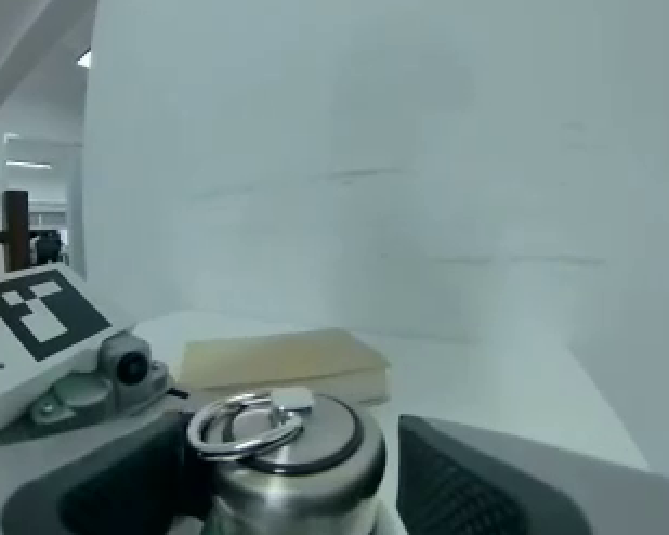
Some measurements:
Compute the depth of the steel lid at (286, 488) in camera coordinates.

The depth is 6.8 centimetres.

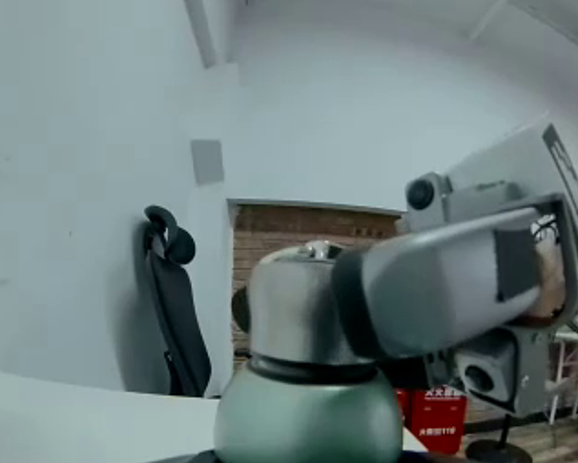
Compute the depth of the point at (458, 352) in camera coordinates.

The depth is 12.8 centimetres.

